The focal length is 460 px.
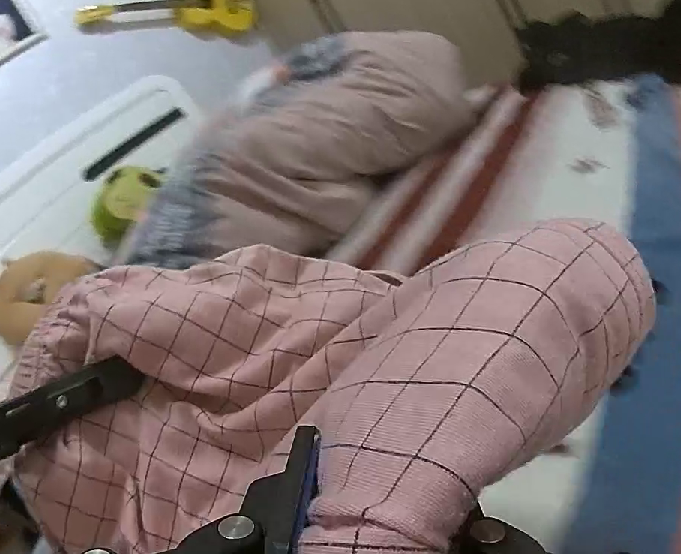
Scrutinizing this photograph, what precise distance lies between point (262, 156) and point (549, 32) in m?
0.804

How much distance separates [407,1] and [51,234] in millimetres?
1755

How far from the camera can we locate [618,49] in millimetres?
787

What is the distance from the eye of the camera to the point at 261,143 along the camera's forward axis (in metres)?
0.752

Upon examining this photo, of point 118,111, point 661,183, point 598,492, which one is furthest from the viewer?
point 118,111

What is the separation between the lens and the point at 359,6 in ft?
6.425

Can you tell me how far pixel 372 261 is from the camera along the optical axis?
704 mm

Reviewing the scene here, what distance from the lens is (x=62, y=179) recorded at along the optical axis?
141.1 centimetres

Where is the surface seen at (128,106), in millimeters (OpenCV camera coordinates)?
(-852, -705, 1640)

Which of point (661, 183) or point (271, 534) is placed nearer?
point (271, 534)

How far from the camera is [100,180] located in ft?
4.988

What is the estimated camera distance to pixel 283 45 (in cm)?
231.3

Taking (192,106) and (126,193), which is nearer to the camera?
(126,193)

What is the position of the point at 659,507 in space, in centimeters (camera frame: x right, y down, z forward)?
(19.9, 13.8, 20.9)

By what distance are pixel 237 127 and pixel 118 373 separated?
661 millimetres

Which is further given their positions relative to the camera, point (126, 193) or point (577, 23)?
point (126, 193)

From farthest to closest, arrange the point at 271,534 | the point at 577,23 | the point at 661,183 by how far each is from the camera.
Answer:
the point at 577,23 → the point at 661,183 → the point at 271,534

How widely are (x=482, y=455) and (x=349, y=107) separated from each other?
84.4 cm

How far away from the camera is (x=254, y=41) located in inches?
90.79

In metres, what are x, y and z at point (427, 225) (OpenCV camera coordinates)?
(0.132, -0.080, 0.698)

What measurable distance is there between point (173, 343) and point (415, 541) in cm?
15.1

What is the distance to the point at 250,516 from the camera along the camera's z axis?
8.0cm

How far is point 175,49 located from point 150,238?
64.86 inches
